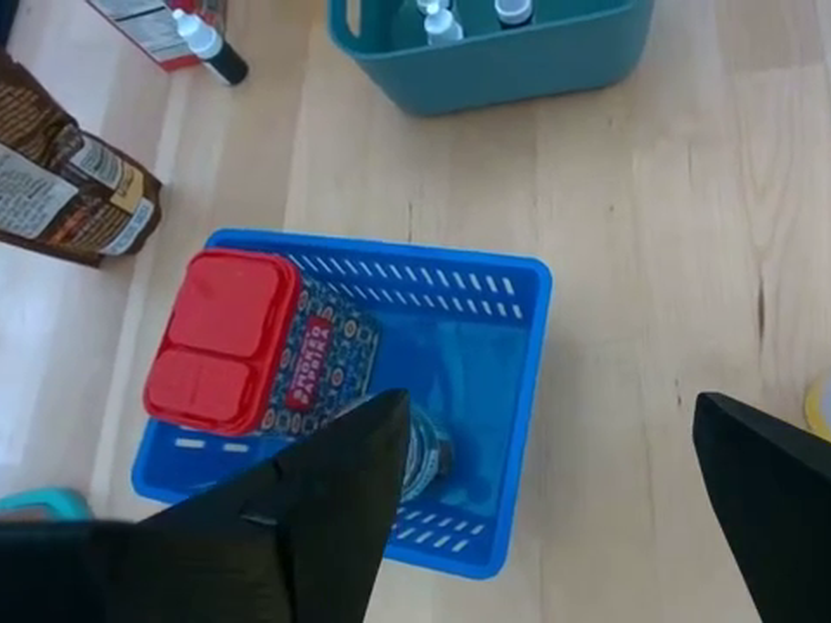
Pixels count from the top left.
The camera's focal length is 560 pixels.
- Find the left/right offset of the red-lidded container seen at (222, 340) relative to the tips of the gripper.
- 10.8cm left
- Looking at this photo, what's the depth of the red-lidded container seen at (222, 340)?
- 19.6cm
